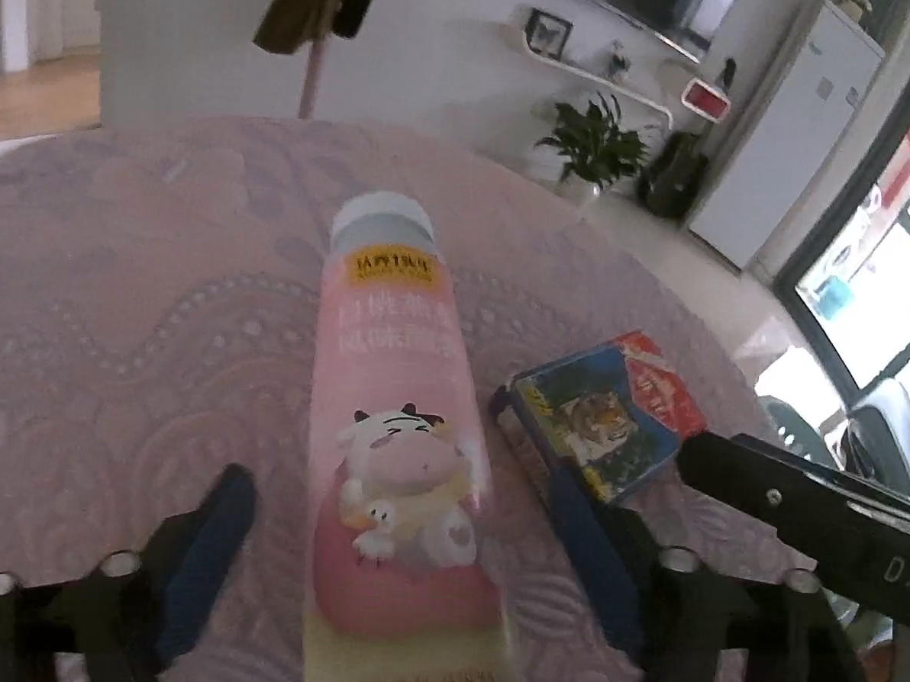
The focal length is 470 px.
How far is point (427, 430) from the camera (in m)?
0.111
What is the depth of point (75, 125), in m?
1.493
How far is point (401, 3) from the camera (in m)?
1.257
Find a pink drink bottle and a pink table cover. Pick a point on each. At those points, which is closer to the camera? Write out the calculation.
Pink drink bottle: pixel (406, 628), depth ~ 8.2 cm
Pink table cover: pixel (92, 329), depth ~ 15.3 cm
Depths: 8.2 < 15.3
Closer to the camera: pink drink bottle
